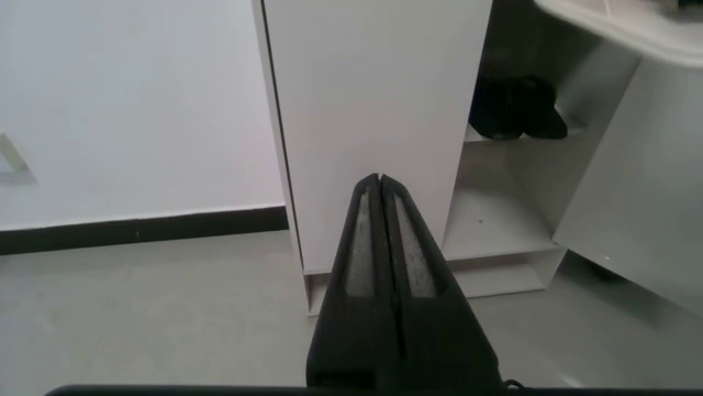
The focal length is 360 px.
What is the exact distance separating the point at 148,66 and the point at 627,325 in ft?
3.415

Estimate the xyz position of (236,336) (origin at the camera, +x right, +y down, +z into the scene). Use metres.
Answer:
(-0.221, 0.257, 0.706)

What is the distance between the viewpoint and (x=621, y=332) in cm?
70.7

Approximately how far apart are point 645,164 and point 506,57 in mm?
328

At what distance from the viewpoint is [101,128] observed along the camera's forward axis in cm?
70.0

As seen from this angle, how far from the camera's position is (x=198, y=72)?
0.655m

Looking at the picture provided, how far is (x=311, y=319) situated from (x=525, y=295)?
456 millimetres

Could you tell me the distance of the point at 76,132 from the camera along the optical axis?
2.298 ft

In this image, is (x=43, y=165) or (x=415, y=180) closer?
(x=415, y=180)

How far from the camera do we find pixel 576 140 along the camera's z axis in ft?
2.009

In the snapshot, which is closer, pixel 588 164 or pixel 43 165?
pixel 588 164

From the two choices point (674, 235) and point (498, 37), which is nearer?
point (674, 235)

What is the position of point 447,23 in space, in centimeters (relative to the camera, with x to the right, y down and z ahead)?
(10.5, -19.5, 38.7)

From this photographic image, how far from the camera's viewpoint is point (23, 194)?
0.771 metres

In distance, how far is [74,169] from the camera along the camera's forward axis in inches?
29.49

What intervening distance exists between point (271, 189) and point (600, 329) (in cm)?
74.7

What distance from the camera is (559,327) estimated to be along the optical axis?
0.716 meters
